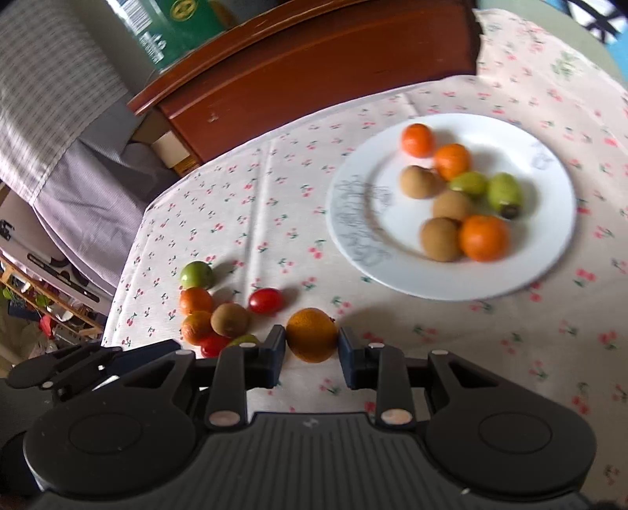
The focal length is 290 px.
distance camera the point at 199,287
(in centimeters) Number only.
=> 25.6
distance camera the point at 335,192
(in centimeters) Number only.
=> 24.5
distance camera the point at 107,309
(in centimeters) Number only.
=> 77.1
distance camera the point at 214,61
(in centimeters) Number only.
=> 27.4
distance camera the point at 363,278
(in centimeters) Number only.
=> 20.4
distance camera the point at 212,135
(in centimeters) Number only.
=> 37.9
